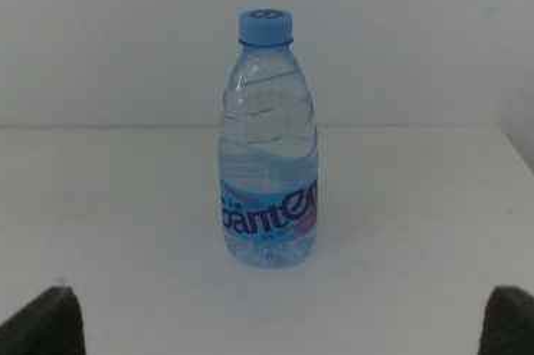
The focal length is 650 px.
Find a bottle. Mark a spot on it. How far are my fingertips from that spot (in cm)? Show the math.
Where the fingertips would meet: at (278, 340), depth ≈ 11.9 cm
Bottle: at (268, 131), depth ≈ 40.0 cm
Ahead = object depth - fingertip depth = 40.0 - 11.9 = 28.1 cm
Right of the fingertips ≈ 1.1 cm
Down from the fingertips ≈ -5.3 cm
Total distance = √(ahead² + right² + down²) = √(28.1² + 1.1² + (-5.3)²) = 28.6 cm
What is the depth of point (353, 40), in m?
0.608
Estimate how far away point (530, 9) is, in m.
0.586
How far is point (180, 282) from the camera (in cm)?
42.9
